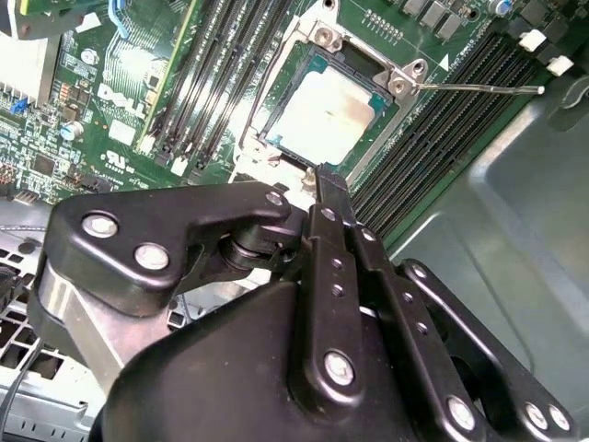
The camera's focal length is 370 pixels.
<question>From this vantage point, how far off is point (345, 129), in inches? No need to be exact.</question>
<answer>8in</answer>
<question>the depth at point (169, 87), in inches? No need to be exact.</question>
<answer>7in</answer>
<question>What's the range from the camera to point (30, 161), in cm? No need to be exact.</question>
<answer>22cm</answer>
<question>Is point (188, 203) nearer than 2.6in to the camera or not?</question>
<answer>No</answer>
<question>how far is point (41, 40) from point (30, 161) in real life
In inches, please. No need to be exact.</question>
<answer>3in</answer>
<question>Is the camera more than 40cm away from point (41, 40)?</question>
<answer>No</answer>
